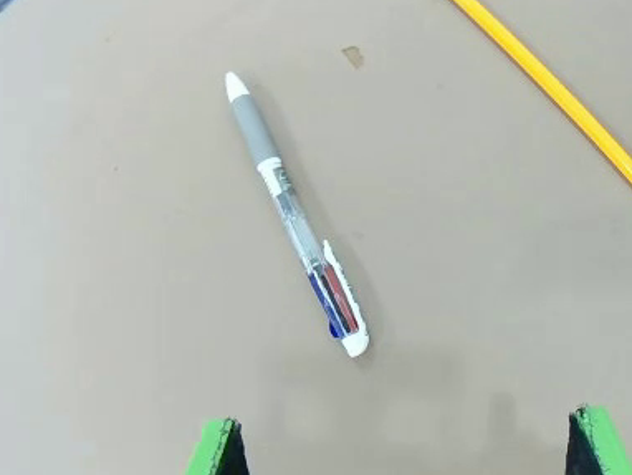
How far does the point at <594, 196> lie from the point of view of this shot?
234 millimetres.
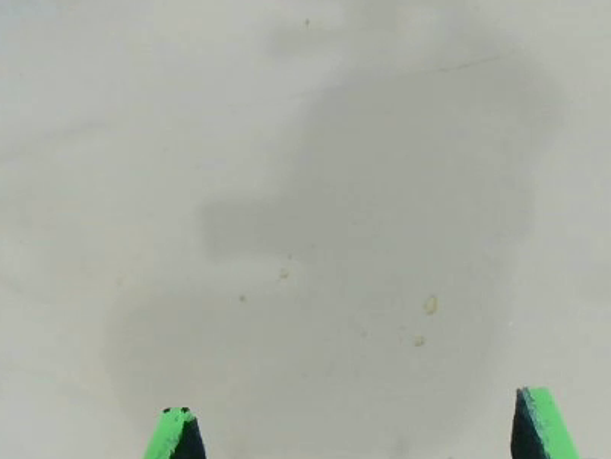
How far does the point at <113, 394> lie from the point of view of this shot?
305 millimetres.
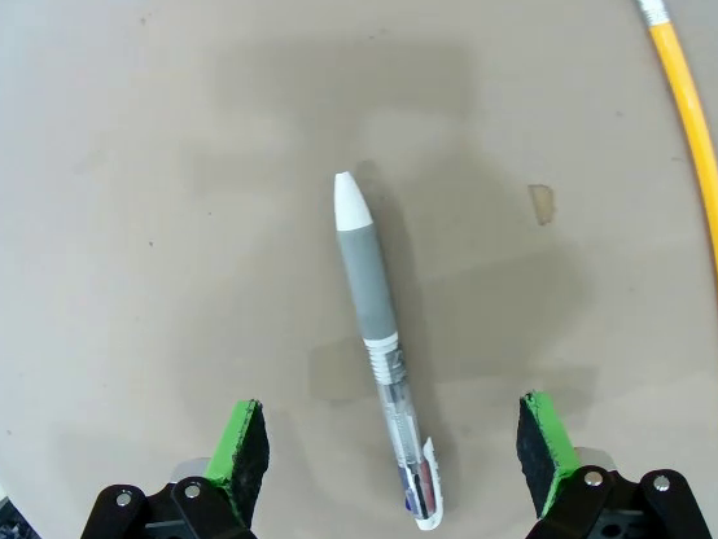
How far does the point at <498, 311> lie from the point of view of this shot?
145 millimetres.
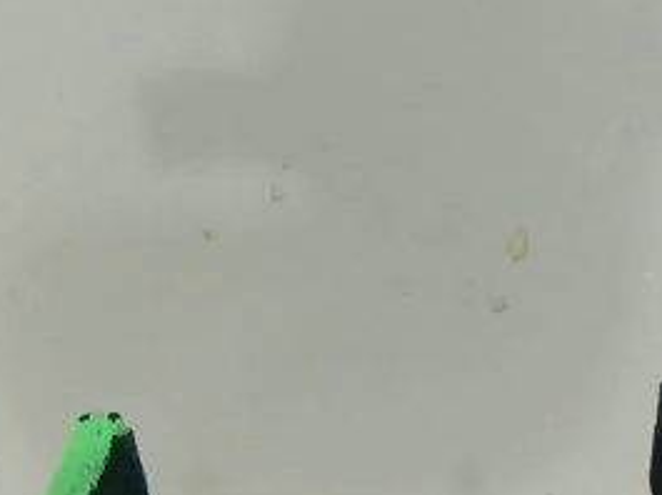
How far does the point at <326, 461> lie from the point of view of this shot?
324 millimetres.
